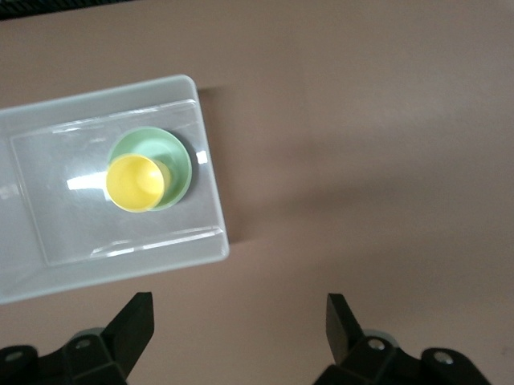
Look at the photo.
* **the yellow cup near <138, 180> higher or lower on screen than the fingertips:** higher
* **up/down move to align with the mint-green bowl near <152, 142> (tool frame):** 11.7 cm up
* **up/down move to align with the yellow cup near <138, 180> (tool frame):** 5.8 cm up
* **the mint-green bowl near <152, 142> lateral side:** left
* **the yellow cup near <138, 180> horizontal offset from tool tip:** 17.3 cm left
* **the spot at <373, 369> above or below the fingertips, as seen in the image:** below
